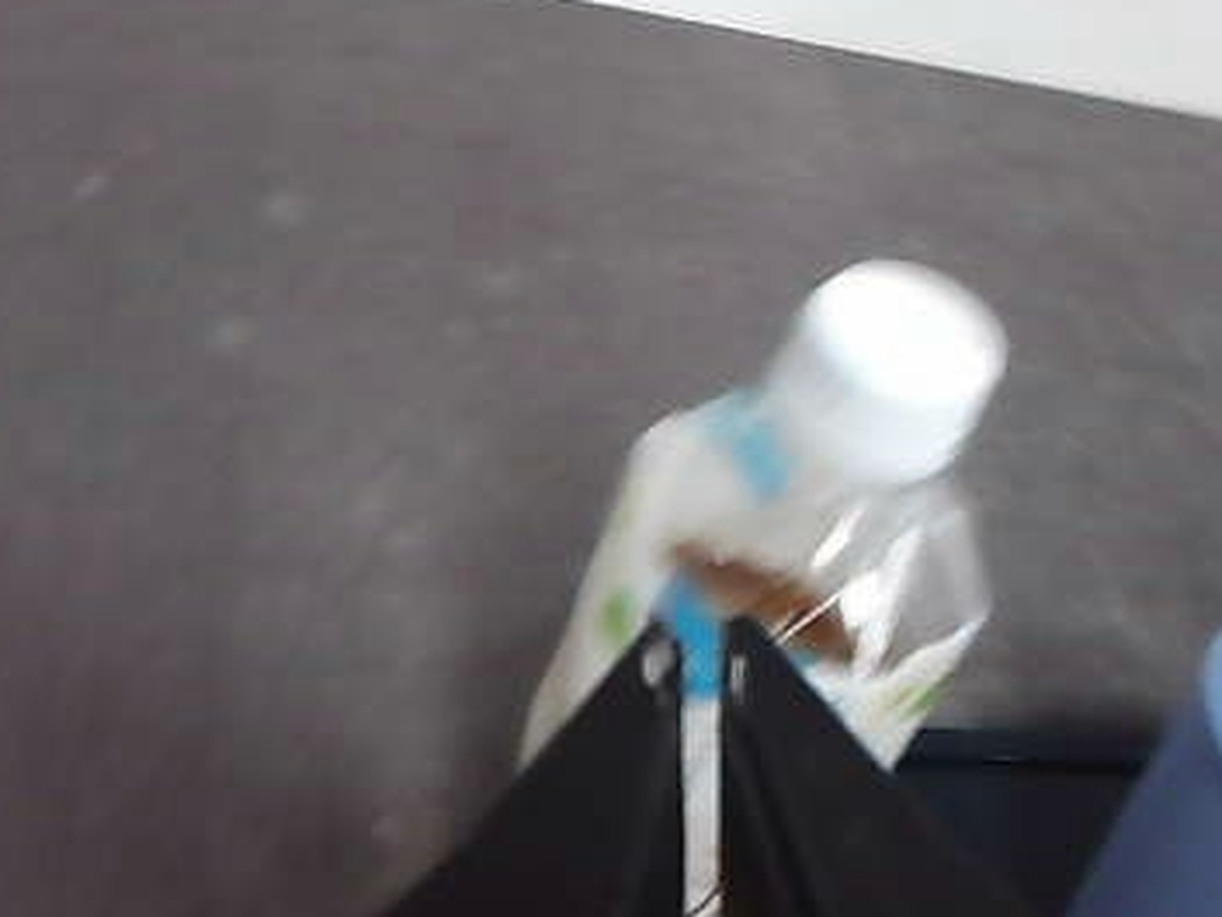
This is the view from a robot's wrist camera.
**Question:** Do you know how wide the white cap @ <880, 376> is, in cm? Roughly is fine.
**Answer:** 3

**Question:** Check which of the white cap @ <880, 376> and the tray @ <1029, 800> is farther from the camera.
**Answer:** tray

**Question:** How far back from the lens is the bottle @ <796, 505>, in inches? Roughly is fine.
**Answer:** 10

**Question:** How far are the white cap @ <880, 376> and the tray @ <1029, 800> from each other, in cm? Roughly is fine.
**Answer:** 27

